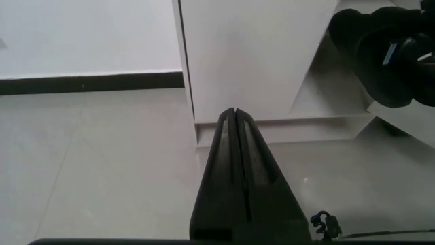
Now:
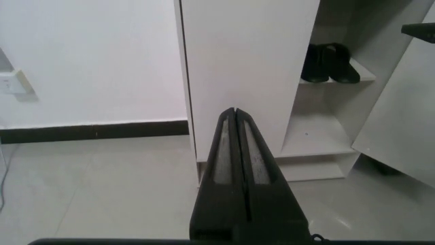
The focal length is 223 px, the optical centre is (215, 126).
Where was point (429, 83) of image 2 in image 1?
out of view
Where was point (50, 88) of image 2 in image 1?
[17, 31]
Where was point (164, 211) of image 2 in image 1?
[161, 172]
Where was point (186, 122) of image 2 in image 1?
[183, 74]
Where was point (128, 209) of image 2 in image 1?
[123, 169]
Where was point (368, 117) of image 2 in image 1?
hidden
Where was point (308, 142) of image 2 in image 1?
[319, 103]
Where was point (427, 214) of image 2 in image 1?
[430, 177]
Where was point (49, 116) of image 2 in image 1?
[25, 66]
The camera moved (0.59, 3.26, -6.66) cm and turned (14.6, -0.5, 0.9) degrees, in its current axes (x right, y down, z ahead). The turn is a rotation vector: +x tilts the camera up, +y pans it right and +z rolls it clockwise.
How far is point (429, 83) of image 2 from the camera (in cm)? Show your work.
Match in image 1: out of view, so can't triangulate
Depth by eye ≈ 39.3 cm
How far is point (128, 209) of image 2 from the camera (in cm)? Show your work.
Match in image 1: (123, 169)
Lens distortion: small
Without the rotation = (123, 169) rotated by (-14.6, 0.5, -0.9) degrees = (118, 234)
Disparity in y = 234 - 209 = 25 px
Pixels from centre = 234 - 126 = 108 px
Depth = (focal length * move down - pixels from centre * move ahead) / disparity = (223 * 3.26 - 108 * (-6.66)) / 25 = (726.98 - (-719.28)) / 25 = 1446.26 / 25 = 57.9 cm
